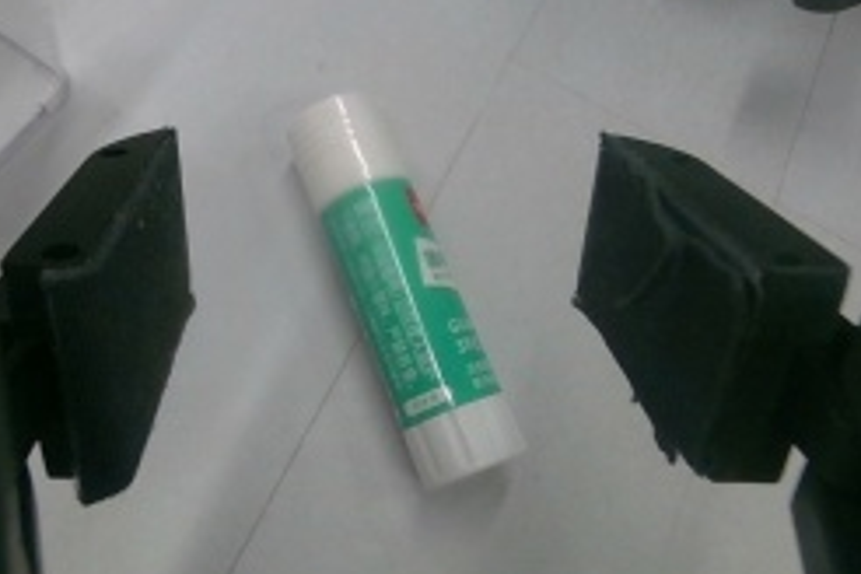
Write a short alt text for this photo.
A glue stick with a green label lies on a pale surface between two dark gripper jaws.
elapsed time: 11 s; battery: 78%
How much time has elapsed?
The elapsed time is 11 seconds.
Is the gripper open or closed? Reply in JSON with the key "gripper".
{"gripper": "open"}
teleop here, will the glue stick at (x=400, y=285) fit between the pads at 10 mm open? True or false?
False.
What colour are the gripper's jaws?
The gripper's jaws are black.
